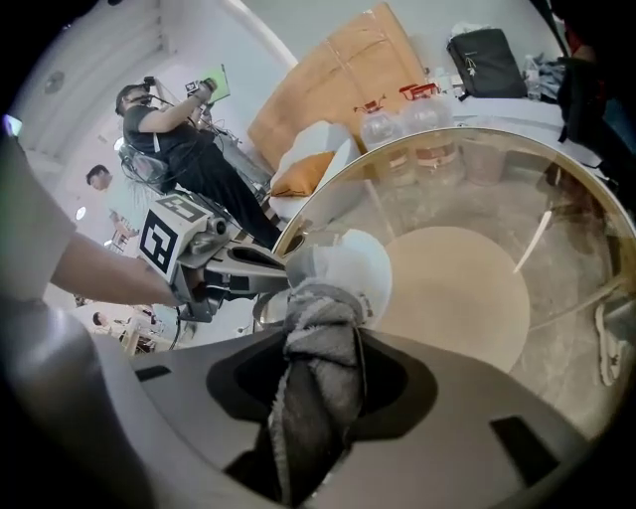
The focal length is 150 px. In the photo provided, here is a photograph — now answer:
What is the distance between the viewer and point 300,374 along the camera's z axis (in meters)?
0.066

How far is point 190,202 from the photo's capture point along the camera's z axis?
0.534 feet

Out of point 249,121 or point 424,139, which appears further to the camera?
point 249,121

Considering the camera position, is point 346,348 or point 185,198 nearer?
point 346,348

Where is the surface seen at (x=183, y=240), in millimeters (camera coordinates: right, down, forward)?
(-134, -13, 116)

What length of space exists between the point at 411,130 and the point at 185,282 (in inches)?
37.13

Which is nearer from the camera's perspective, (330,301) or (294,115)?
(330,301)

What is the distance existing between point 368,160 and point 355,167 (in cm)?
4.0

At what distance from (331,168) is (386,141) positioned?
0.374 meters

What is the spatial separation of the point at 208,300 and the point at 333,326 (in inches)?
7.03

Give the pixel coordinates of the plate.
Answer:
(354,274)

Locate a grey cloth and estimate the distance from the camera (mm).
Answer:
[319,342], 71 mm

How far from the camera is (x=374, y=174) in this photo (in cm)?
36.3

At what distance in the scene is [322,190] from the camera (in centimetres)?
36.3

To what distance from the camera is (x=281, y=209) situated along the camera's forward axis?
1.158m

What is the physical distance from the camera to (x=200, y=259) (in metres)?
0.136

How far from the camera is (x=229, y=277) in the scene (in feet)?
0.492

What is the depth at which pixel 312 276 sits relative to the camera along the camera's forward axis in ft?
0.351

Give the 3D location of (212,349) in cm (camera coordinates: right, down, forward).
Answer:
(-4.9, 4.4, 5.2)
